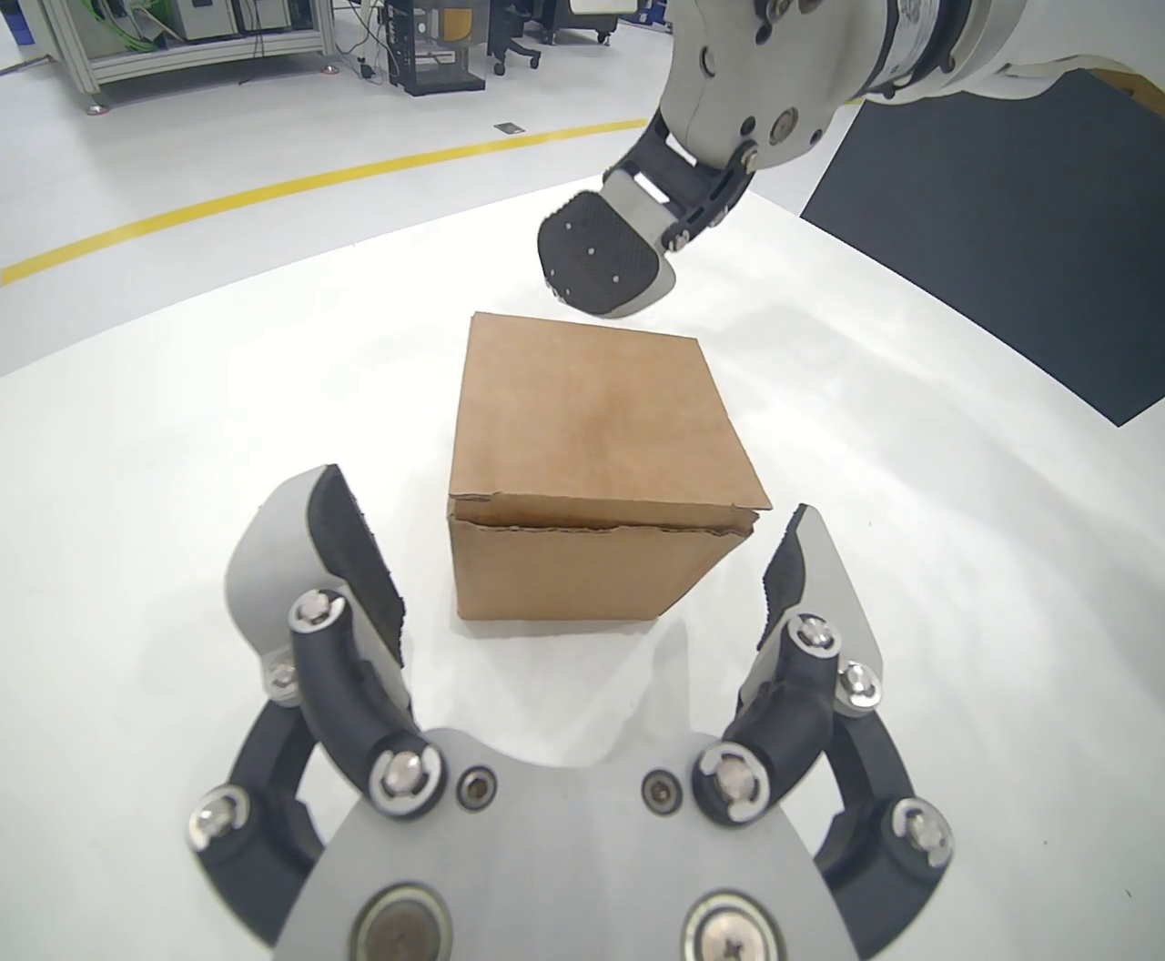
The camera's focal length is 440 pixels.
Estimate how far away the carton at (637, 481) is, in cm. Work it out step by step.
Real span ≈ 8.1 cm
Edges: (451, 463), (767, 495)
Span in pixels = √((767 − 451)² + (495 − 463)²) = 318 px
Depth = focal length × real span / span in pixels = 440 × 8.1 / 318 = 11.2 cm
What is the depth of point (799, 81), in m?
0.12
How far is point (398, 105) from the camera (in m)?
2.04
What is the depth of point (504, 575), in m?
0.14
